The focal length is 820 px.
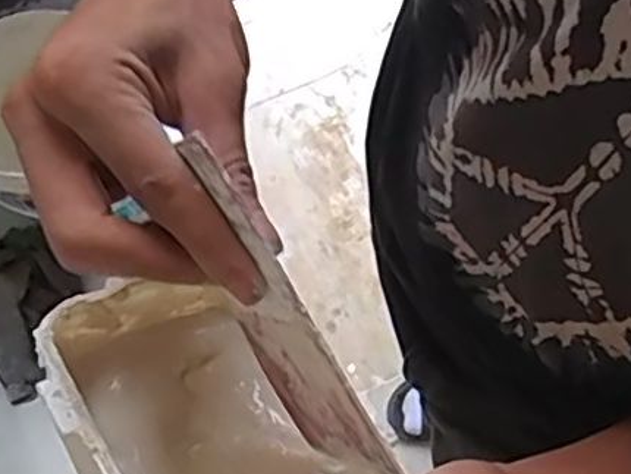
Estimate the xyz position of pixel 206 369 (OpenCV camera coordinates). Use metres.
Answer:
(-0.046, 0.055, 0.348)

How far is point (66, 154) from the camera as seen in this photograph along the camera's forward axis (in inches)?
9.99

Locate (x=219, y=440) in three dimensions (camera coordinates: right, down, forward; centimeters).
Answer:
(-3.9, 8.2, 33.4)

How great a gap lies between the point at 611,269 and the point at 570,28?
0.10 meters

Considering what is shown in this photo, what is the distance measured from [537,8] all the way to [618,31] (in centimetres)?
3.3

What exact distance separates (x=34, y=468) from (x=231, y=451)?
66.2 centimetres

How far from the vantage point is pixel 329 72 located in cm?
161.7

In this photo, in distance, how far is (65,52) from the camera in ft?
0.80

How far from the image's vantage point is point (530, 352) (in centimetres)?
37.5

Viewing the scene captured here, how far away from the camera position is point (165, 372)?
0.34 metres

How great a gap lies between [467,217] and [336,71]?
130.2cm

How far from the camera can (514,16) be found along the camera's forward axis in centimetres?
28.6

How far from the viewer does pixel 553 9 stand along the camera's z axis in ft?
0.83

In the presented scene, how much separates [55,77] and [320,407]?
136 mm

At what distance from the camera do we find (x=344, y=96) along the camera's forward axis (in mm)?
1612

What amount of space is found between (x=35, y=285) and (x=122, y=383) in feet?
1.89

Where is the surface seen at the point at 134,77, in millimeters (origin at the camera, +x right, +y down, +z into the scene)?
(-53, -47, 247)

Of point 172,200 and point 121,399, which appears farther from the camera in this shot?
point 121,399

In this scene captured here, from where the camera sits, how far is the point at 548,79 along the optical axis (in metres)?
0.27

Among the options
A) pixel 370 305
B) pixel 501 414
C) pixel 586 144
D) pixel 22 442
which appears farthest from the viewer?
pixel 370 305

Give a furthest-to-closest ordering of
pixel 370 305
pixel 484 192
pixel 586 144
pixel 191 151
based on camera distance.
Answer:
1. pixel 370 305
2. pixel 484 192
3. pixel 586 144
4. pixel 191 151

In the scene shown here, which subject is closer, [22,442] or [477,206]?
[477,206]

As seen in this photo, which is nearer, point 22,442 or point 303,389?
point 303,389
